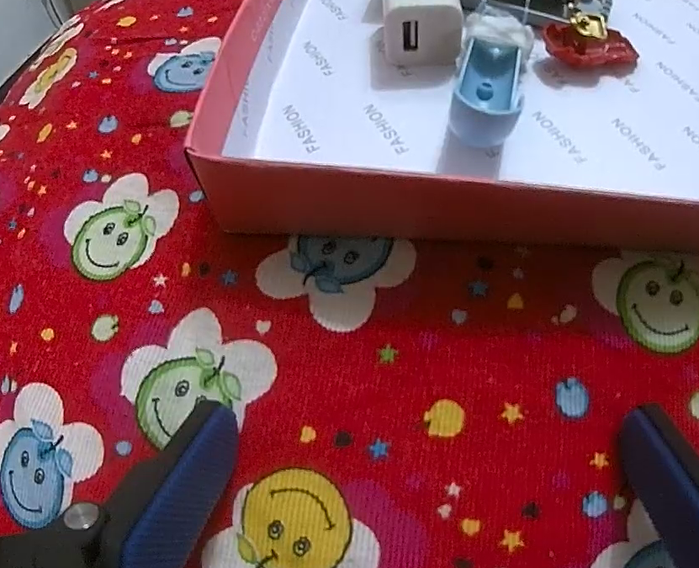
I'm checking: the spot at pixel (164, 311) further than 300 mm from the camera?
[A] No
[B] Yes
A

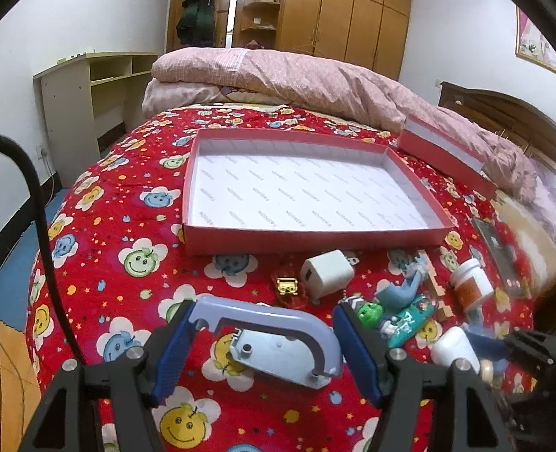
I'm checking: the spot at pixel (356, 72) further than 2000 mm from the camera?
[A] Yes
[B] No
B

